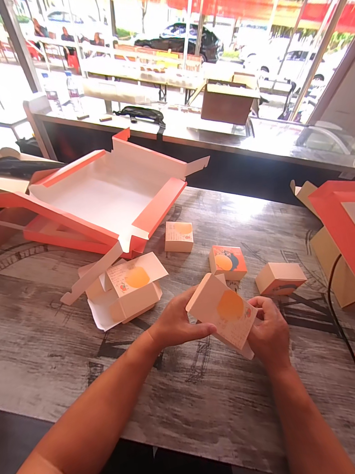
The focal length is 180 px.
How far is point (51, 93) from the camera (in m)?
0.974
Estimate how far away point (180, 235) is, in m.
0.559
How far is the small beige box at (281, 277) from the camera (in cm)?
49.5
